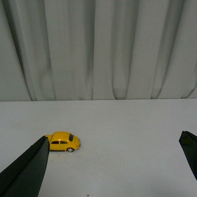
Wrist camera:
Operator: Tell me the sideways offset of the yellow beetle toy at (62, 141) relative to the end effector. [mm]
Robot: From here, 82 mm to the left.
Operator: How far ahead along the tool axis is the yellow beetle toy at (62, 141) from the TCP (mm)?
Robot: Approximately 206 mm.
